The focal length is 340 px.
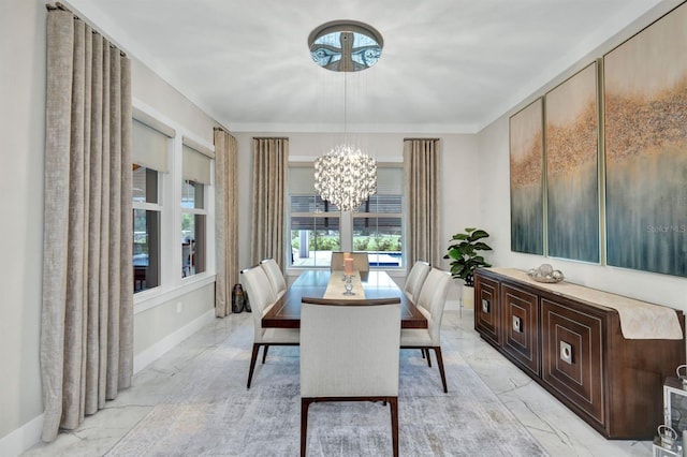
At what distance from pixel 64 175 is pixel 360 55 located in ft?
7.52

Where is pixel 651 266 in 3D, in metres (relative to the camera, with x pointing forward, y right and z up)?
(2.21, 2.00, -0.25)

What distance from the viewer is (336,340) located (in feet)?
5.79

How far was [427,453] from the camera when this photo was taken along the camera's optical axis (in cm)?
191

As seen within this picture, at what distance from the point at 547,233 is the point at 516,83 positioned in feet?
5.58

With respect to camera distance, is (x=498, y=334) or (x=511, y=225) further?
(x=511, y=225)

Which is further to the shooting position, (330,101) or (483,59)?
(330,101)

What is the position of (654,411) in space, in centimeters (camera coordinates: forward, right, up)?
(202, 185, -109)

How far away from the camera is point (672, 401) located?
182 cm

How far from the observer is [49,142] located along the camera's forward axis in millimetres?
2033

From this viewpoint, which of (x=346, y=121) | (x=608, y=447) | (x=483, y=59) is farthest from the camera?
(x=346, y=121)

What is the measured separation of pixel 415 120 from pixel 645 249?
3.44 meters

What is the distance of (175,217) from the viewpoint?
3.70 meters

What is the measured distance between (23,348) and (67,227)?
0.71 meters

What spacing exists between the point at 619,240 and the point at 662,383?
0.95 m

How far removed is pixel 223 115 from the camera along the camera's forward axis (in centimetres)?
482

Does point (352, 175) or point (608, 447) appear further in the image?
point (352, 175)

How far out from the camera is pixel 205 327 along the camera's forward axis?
4.29 meters

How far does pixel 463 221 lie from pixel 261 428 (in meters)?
4.19

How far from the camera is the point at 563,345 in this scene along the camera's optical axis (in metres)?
2.46

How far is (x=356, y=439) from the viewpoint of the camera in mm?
2027

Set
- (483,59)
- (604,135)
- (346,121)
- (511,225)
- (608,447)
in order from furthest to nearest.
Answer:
(346,121) > (511,225) > (483,59) > (604,135) > (608,447)

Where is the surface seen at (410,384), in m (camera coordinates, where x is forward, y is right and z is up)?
(2.74, 0.54, -1.26)
